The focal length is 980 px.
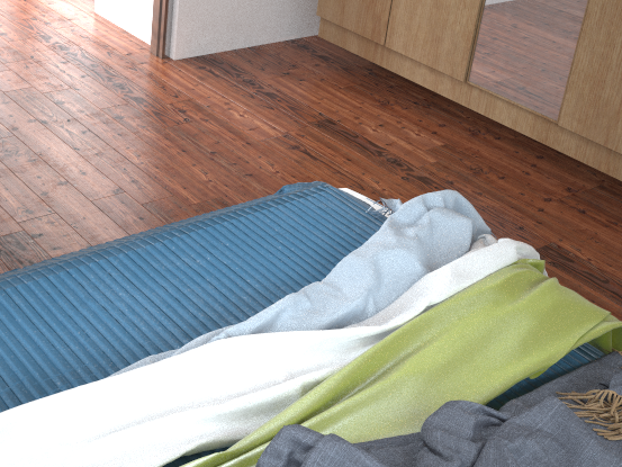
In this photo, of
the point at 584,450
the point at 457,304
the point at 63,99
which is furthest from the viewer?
the point at 63,99

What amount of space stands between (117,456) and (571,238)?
2.08m

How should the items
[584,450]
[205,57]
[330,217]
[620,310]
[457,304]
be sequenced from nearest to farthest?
[584,450]
[457,304]
[330,217]
[620,310]
[205,57]

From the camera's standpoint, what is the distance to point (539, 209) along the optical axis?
354cm

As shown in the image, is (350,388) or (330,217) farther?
(330,217)

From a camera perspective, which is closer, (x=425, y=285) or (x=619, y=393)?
(x=619, y=393)

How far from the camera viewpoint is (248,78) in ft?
14.0

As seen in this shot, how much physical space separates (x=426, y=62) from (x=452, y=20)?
224 mm

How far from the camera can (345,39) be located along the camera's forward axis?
4.38 meters

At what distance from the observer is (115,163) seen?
3.41 metres

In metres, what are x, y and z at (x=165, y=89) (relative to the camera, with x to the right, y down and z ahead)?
(-0.61, -0.60, 4.04)

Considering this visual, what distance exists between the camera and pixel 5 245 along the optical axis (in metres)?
2.87

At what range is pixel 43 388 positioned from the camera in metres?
1.92

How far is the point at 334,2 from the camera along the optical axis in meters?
4.32

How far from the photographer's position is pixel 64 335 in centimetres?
207

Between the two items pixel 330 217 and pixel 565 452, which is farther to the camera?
pixel 330 217

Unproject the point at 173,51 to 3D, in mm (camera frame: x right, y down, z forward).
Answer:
(-616, -820, 4333)

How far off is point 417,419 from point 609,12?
1995 millimetres

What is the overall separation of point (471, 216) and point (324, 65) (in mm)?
1998

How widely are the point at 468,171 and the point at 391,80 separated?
0.89 meters

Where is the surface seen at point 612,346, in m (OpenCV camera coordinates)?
(0.70, 0.26, 2.42)

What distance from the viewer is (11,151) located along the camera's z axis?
11.1ft

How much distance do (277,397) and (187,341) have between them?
293 millimetres
